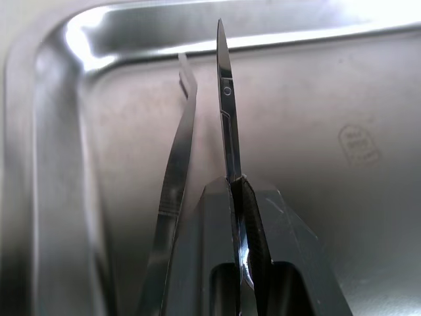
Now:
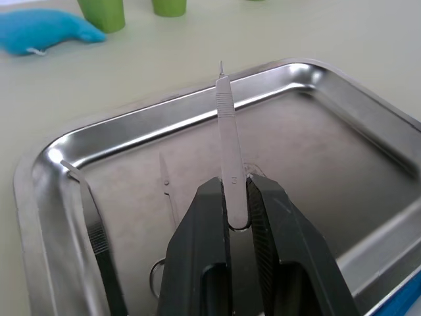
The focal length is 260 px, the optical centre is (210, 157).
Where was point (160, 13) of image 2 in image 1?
out of view
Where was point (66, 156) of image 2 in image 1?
[95, 45]
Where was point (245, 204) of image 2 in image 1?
moved
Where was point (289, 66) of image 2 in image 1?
out of view
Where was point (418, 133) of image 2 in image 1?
out of view
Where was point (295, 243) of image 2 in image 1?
on the gripper
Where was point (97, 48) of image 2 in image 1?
out of view
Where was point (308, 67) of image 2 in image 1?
out of view
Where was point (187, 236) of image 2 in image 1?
on the gripper
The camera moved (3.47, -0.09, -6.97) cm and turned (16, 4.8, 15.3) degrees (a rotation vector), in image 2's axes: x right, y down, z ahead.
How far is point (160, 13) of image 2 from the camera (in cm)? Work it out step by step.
In image 1: out of view, so can't triangulate
Depth by eye ≈ 41.7 cm
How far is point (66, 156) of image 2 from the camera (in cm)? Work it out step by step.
In image 1: (95, 45)
Lens distortion: small
Without the rotation = (95, 45) rotated by (-16, -4.8, -15.3) degrees = (60, 155)
Parallax in x = 60 − 66 = -6 px, too small to triangulate
Depth by eye ≈ 19.1 cm
